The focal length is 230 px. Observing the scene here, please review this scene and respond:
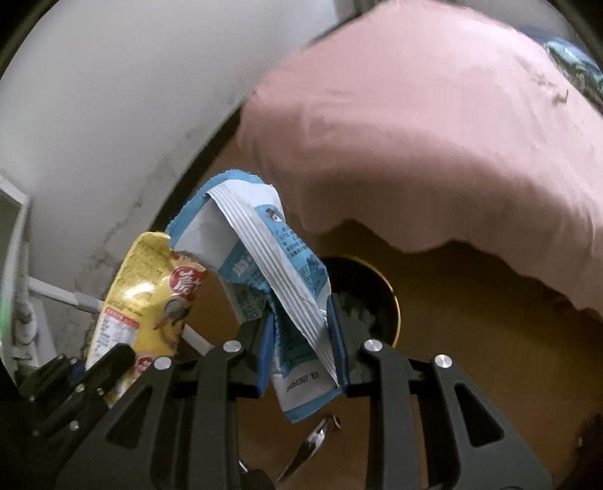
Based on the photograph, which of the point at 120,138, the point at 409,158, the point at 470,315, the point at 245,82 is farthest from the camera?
the point at 245,82

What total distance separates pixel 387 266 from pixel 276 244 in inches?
22.35

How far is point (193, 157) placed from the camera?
87.8cm

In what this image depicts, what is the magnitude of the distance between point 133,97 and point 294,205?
0.72m

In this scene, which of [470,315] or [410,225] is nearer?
[410,225]

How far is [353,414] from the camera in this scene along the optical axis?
19.40 inches

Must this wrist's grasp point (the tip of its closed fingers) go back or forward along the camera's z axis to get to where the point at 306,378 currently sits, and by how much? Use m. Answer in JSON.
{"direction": "back", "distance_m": 0.023}

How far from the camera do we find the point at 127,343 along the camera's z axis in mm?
106

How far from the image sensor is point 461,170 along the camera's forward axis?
0.757ft

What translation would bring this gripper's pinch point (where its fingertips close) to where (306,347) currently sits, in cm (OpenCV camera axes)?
(0.1, 1.3, -2.3)

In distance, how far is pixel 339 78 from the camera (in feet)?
1.16

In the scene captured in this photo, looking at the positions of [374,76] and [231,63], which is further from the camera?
[231,63]

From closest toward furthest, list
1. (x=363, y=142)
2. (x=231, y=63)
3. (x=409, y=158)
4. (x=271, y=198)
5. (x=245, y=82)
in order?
(x=271, y=198) < (x=409, y=158) < (x=363, y=142) < (x=231, y=63) < (x=245, y=82)

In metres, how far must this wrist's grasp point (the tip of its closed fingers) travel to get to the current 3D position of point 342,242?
0.56

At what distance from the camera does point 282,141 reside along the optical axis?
355 millimetres

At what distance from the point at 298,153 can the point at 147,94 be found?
2.365 ft

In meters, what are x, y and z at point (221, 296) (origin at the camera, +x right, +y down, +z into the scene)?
(-0.262, 0.159, 0.713)

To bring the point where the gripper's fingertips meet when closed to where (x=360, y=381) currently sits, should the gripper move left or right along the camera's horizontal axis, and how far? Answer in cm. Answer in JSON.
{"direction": "right", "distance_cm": 1.8}

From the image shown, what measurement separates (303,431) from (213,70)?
138.2 cm

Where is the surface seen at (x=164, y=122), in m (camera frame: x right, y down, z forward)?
(-0.532, -0.481, 0.680)

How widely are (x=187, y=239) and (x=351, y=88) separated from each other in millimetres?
388

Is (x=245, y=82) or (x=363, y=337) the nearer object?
(x=363, y=337)

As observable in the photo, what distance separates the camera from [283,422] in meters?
0.53

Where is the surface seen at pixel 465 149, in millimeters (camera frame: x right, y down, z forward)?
(218, -131, 231)

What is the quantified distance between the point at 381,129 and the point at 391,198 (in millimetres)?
101

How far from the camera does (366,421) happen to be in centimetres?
47.5

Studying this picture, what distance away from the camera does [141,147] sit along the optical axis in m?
0.64
